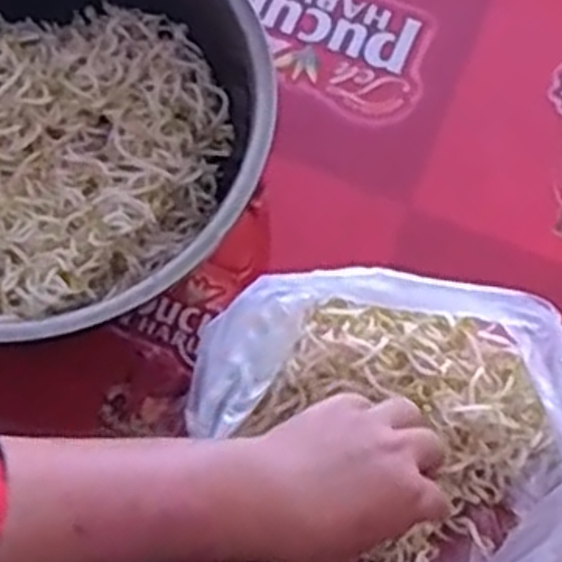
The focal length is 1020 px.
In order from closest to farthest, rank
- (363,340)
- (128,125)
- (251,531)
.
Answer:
(251,531) < (363,340) < (128,125)

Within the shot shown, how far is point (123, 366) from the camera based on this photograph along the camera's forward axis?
2.131ft

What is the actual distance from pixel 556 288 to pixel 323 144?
0.187 metres

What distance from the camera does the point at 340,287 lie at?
0.590 m

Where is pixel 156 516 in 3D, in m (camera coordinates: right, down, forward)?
(-0.052, 0.099, 0.427)

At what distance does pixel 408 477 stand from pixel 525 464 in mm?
170

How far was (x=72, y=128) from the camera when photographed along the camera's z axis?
2.206 ft

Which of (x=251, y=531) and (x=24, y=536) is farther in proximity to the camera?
(x=251, y=531)

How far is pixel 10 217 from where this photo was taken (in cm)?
63.7

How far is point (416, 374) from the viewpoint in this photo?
0.597 m

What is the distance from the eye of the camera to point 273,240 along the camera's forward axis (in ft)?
2.253

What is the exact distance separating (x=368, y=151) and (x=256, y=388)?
0.218 m

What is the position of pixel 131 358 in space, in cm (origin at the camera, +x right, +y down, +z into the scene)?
(-9.6, 5.0, 65.2)

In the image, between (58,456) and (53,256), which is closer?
(58,456)

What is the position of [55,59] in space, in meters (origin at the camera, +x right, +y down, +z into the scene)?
(-0.152, -0.149, 0.679)

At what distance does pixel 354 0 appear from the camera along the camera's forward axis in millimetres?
750

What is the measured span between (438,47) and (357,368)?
0.274m

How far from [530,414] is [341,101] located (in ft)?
0.841

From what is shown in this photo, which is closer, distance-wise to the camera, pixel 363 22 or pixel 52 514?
pixel 52 514

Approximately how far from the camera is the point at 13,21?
70.6 centimetres

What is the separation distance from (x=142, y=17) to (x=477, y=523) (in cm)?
39.7

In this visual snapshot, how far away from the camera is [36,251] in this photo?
63.8cm

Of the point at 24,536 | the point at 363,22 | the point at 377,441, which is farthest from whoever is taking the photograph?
the point at 363,22
